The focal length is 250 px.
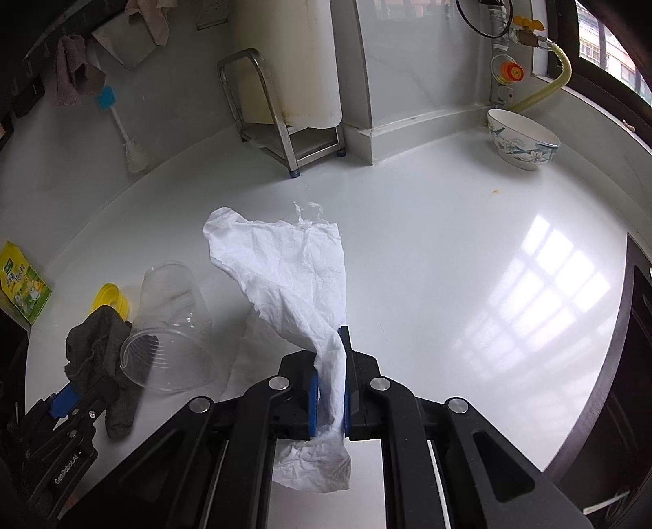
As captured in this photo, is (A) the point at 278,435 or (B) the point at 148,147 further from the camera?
(B) the point at 148,147

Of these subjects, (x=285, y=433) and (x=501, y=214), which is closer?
(x=285, y=433)

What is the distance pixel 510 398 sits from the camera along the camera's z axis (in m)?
0.12

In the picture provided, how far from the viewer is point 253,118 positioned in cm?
30.8

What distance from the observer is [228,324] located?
182 millimetres

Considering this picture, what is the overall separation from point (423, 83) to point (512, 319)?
0.30 metres

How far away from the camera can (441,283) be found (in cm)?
17.4

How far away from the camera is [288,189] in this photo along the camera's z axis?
275 millimetres

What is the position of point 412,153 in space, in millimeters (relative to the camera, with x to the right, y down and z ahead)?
(112, -163, 287)

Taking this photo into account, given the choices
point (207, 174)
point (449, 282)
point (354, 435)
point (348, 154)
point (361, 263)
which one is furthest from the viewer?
point (207, 174)

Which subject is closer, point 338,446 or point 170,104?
point 338,446

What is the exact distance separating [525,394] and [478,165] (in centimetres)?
27.4

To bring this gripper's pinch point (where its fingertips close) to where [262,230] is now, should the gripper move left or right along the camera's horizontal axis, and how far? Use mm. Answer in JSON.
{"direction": "left", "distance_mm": 29}

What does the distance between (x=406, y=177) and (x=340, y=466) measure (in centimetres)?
27.2

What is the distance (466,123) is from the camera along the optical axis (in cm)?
31.3

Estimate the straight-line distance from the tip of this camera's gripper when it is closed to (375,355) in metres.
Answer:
0.04

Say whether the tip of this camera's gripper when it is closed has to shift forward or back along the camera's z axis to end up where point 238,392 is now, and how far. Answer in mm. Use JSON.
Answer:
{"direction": "forward", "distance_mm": 20}

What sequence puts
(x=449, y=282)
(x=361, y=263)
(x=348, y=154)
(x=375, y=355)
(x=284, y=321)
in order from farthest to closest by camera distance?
(x=348, y=154)
(x=361, y=263)
(x=449, y=282)
(x=375, y=355)
(x=284, y=321)

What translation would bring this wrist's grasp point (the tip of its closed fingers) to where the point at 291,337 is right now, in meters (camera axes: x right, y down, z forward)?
(-0.015, -0.014, -0.038)

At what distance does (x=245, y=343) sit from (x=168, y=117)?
16.02 inches

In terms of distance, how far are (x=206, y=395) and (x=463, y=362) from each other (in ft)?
0.58

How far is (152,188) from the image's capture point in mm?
359

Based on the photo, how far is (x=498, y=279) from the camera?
0.17 meters

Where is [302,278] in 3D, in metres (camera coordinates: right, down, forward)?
(-0.010, 0.000, 0.099)

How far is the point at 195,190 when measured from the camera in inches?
12.79

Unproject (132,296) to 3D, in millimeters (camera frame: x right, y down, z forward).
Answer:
(-220, 21, 220)

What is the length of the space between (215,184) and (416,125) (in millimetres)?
290
